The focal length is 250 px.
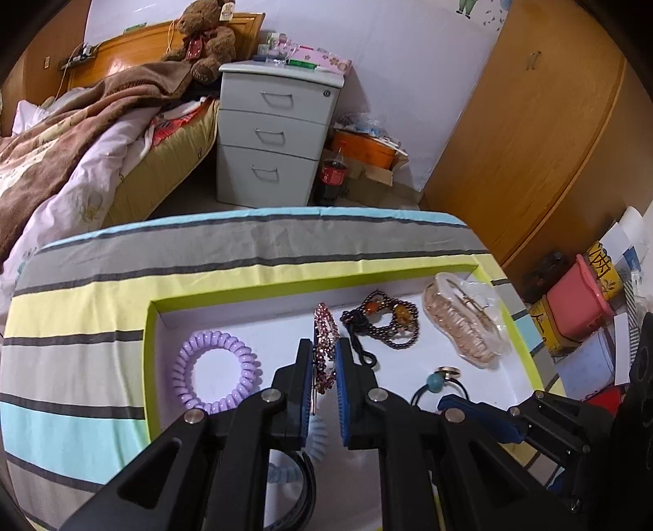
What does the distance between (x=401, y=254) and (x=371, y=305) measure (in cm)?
9.4

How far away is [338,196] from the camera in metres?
1.132

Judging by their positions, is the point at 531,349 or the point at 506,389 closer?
the point at 506,389

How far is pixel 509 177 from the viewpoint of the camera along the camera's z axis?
1.979ft

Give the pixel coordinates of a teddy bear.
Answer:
(202, 37)

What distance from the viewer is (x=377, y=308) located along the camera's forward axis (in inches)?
7.04

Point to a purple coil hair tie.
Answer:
(216,369)

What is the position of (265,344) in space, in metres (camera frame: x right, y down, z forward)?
(-0.036, 0.040, 0.153)

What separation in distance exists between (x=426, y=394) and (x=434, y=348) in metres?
0.041

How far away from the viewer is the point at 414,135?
42.91 inches

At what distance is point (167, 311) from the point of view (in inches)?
4.94

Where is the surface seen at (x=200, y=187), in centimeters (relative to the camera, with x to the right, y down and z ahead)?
(-54.4, -41.7, 96.8)

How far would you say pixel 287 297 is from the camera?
0.516 ft

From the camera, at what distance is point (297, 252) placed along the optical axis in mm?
210

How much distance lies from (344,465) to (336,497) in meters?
0.022

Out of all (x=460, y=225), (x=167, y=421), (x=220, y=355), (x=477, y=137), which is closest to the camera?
(x=167, y=421)

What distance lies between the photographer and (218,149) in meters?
0.775

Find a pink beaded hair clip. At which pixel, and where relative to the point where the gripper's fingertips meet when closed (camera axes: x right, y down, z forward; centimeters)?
(324, 327), offset (0.1, -0.9, 0.6)

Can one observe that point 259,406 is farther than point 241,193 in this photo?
No

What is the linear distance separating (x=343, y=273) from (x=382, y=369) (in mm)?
86

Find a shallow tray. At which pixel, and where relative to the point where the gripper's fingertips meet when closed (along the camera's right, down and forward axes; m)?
[152, 327], offset (-0.093, -0.009, -0.017)

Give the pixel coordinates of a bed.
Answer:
[81, 134]
